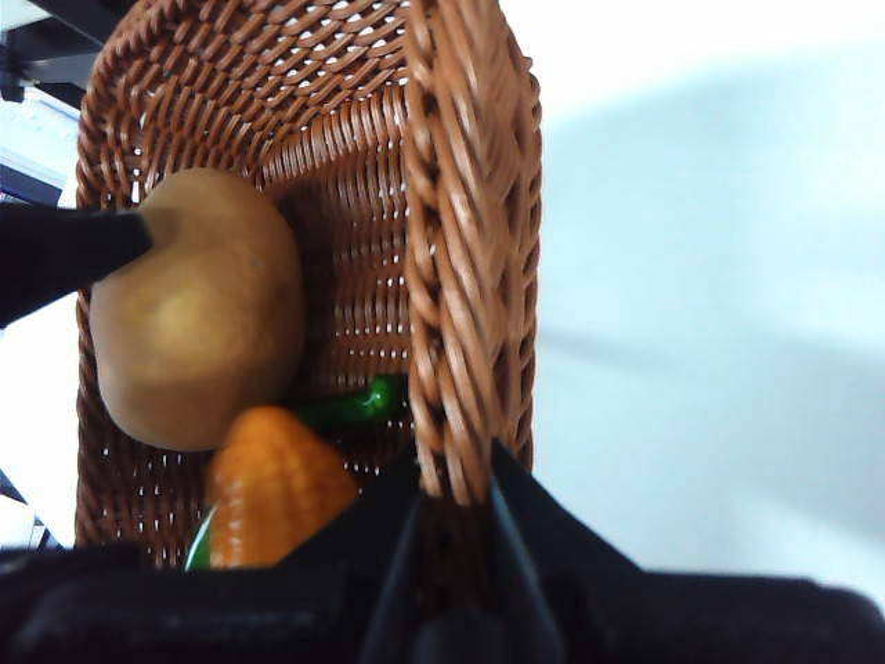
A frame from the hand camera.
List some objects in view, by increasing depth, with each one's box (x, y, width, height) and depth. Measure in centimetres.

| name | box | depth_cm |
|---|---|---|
| orange corn cob | [207, 407, 150, 162] | 16.7 |
| brown potato | [90, 169, 214, 282] | 18.9 |
| green chili pepper | [184, 375, 223, 196] | 19.7 |

